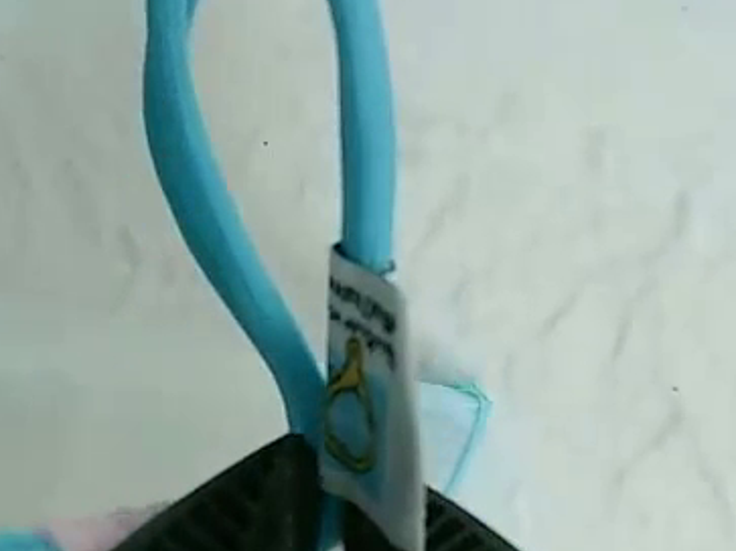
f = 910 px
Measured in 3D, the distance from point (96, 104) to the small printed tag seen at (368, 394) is 0.230m.
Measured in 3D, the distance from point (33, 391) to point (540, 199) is 0.177m.
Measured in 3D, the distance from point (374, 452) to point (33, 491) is 0.225m.
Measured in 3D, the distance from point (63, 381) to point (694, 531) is 0.204m.
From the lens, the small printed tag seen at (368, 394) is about 0.110m away.
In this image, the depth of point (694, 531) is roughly 0.261m.
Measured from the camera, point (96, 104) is 0.309m away.
